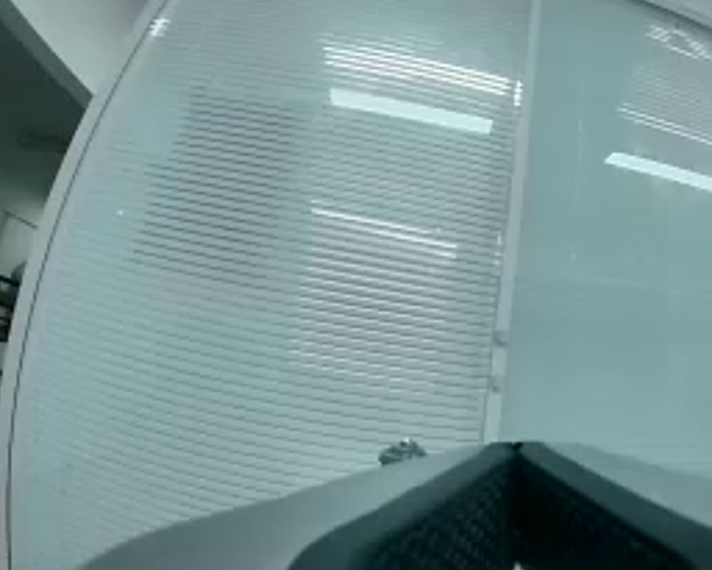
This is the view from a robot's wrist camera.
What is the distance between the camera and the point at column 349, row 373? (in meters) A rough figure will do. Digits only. 0.88
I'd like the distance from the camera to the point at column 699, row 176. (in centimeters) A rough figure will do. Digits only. 85
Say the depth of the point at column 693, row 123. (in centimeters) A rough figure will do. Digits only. 87
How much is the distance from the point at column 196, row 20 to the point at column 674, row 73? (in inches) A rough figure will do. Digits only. 56
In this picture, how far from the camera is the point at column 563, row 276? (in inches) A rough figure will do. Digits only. 34
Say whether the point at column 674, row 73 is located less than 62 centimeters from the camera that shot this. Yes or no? no
